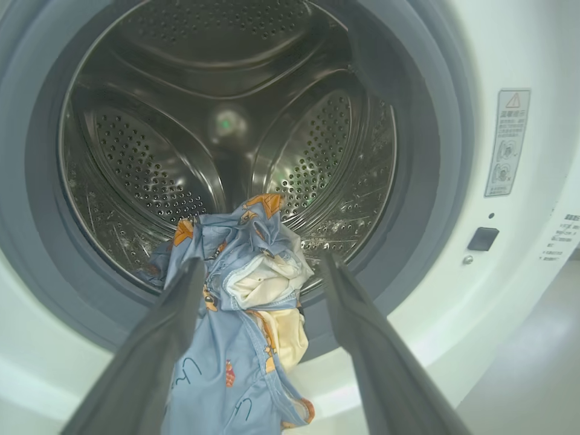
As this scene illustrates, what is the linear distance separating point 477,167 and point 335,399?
0.257 meters

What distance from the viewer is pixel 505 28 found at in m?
0.176

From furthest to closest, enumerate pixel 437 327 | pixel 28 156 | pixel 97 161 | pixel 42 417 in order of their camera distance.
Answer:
pixel 97 161 > pixel 437 327 > pixel 42 417 > pixel 28 156

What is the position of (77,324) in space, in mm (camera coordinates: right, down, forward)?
(-154, 78, 202)

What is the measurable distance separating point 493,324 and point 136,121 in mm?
516

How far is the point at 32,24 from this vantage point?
4.62 inches

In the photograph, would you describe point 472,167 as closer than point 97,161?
Yes

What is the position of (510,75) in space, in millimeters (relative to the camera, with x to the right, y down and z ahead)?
(142, -91, 192)

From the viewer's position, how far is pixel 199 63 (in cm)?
39.6

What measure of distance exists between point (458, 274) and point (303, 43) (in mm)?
346

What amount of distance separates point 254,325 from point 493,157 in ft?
0.762

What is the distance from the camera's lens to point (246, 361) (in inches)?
9.67

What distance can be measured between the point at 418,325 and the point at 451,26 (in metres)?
0.251

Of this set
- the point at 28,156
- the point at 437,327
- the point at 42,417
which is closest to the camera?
the point at 28,156

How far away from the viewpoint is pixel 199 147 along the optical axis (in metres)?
0.463

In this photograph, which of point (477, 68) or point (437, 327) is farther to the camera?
point (437, 327)

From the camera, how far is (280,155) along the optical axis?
0.499m

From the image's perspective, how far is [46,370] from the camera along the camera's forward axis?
21.3 centimetres

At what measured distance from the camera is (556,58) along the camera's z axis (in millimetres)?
187

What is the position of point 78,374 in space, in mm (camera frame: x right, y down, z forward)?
(-171, 128, 225)

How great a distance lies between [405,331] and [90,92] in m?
0.499

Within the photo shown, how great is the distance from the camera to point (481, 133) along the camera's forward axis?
0.209 metres

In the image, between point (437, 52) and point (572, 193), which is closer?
point (437, 52)
